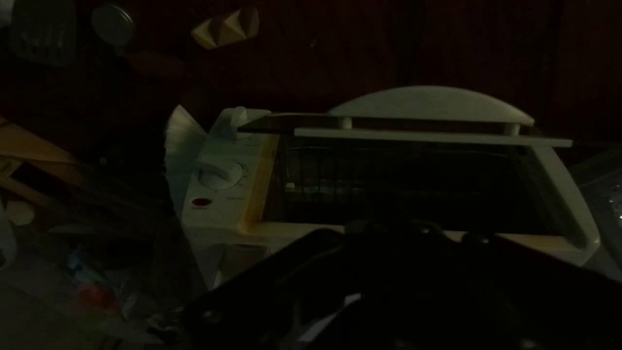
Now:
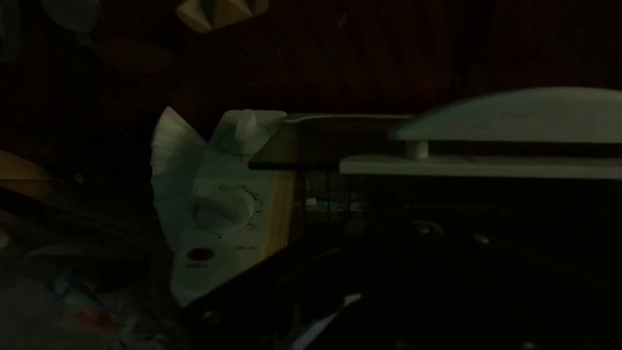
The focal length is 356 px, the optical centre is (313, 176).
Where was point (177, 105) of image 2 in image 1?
[186, 105]
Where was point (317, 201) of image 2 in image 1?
[295, 185]
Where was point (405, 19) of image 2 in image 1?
[357, 44]
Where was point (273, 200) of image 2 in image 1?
[256, 169]
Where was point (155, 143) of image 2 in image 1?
[168, 130]
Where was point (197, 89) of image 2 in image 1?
[203, 91]
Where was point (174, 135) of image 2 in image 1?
[183, 126]
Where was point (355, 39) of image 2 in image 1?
[322, 57]
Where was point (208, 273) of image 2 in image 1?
[207, 213]
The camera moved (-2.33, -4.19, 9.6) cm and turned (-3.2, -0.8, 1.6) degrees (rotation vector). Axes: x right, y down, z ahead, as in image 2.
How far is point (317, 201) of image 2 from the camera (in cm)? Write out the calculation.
Match in image 1: (295, 185)
Lens distortion: small
With the camera's turn undone = (295, 185) rotated by (3.2, 0.8, -1.6) degrees = (300, 166)
Disparity in y = 166 − 201 = -35 px
Pixels from centre = 166 − 176 = -10 px
Depth = (focal length × move down − pixels from centre × move ahead) ÷ disparity = (356 × (-4.19) − (-10) × 9.6) ÷ (-35) = (-1491.64 − (-96)) ÷ (-35) = -1395.64 ÷ (-35) = 39.9 cm
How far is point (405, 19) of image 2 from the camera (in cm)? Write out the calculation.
Match in image 1: (357, 44)
Lens distortion: small
With the camera's turn undone = (357, 44) rotated by (3.2, 0.8, -1.6) degrees = (359, 19)
Disparity in x = 359 − 405 = -46 px
Pixels from centre = 359 − 313 = 46 px
Depth = (focal length × move right − pixels from centre × move ahead) ÷ disparity = (356 × (-2.33) − 46 × 9.6) ÷ (-46) = (-829.48 − 441.6) ÷ (-46) = -1271.08 ÷ (-46) = 27.6 cm
